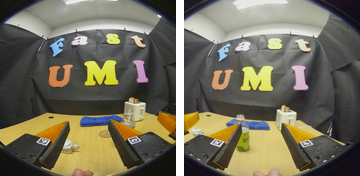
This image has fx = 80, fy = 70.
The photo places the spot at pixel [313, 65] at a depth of 32in.
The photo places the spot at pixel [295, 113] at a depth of 20in.
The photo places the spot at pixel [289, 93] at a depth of 30in.
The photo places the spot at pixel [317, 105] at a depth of 28in.
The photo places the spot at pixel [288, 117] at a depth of 20in.
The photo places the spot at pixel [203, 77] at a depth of 34in.
